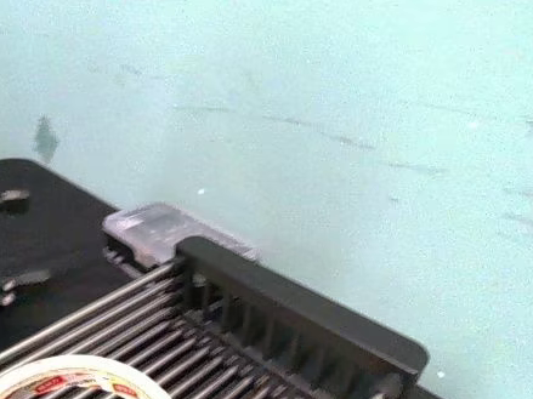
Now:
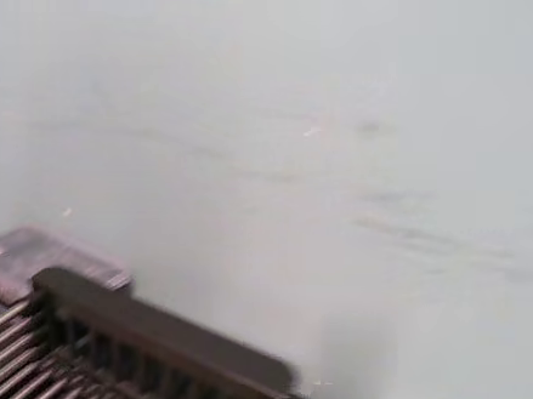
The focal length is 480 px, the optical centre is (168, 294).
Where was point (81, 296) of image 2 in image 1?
[221, 264]
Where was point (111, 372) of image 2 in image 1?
[237, 337]
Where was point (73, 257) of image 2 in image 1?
[204, 232]
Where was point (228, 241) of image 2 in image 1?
[363, 228]
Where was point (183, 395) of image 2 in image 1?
[306, 365]
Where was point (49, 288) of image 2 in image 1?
[191, 254]
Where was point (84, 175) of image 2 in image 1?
[224, 157]
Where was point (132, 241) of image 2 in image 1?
[263, 222]
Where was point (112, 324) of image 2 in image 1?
[249, 291]
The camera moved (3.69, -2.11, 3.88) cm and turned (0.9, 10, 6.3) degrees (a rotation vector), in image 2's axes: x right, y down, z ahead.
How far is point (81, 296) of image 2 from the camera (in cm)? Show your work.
Match in image 1: (221, 264)
Lens distortion: small
Without the rotation = (221, 264) rotated by (-0.9, -10, -6.3) degrees = (134, 271)
Disparity in x = 134 − 81 = 53 px
Pixels from centre = 134 − 168 = -34 px
Depth = (focal length × move right − pixels from centre × move ahead) / disparity = (480 × 3.69 − (-34) × 3.88) / 53 = (1771.2 − (-131.92)) / 53 = 1903.12 / 53 = 35.9 cm
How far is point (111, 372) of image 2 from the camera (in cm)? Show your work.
Match in image 1: (237, 337)
Lens distortion: small
Without the rotation = (237, 337) rotated by (-0.9, -10, -6.3) degrees = (158, 341)
Disparity in x = 158 − 111 = 47 px
Pixels from centre = 158 − 168 = -10 px
Depth = (focal length × move right − pixels from centre × move ahead) / disparity = (480 × 3.69 − (-10) × 3.88) / 47 = (1771.2 − (-38.8)) / 47 = 1810 / 47 = 38.5 cm
